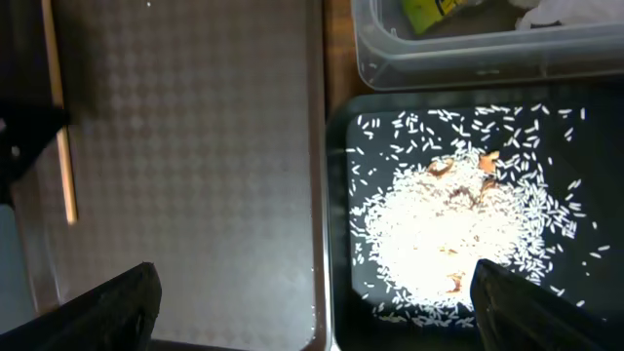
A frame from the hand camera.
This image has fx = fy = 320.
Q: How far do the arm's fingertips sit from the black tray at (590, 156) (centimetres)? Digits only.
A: 22.1
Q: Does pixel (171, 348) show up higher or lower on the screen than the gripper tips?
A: lower
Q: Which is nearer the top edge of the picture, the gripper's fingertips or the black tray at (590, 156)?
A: the black tray at (590, 156)
